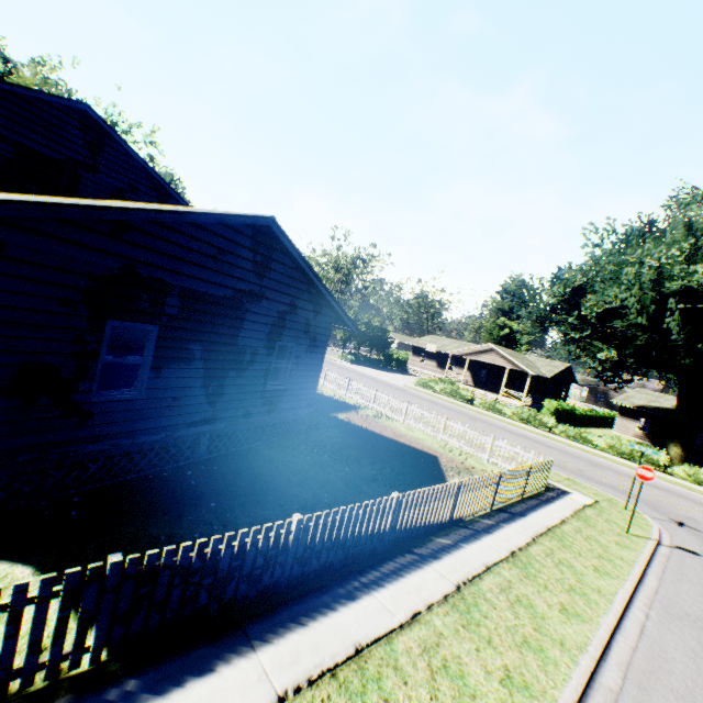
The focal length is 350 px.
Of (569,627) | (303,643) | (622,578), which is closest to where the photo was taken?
(303,643)

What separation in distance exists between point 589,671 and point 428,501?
12.0ft

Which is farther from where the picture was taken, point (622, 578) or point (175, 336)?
point (622, 578)

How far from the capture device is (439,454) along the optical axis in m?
15.6

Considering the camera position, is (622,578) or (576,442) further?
(576,442)

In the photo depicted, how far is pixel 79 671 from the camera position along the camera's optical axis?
386 cm

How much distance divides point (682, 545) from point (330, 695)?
46.1 ft

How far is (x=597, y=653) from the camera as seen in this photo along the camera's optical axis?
5.93m

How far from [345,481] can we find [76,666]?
7153 mm

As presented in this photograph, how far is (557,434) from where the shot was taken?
28.3 meters

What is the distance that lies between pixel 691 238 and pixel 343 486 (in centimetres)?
2989

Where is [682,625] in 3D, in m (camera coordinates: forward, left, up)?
(7.47, -7.04, -5.83)

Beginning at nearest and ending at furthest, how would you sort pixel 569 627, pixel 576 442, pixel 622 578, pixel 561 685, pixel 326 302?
1. pixel 561 685
2. pixel 569 627
3. pixel 622 578
4. pixel 326 302
5. pixel 576 442

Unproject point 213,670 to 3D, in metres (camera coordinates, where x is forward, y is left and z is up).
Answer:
(4.16, 1.63, -3.78)

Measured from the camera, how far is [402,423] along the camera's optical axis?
64.5ft

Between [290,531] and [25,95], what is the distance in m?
16.2

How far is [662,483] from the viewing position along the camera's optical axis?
68.0 feet

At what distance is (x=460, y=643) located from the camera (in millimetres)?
5441

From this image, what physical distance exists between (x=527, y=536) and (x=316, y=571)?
647cm

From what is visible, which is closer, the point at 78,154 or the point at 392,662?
the point at 392,662

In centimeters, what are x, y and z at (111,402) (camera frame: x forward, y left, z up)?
(703, 480, -102)

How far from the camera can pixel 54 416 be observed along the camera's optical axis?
20.4 feet

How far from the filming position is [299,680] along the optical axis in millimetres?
4293
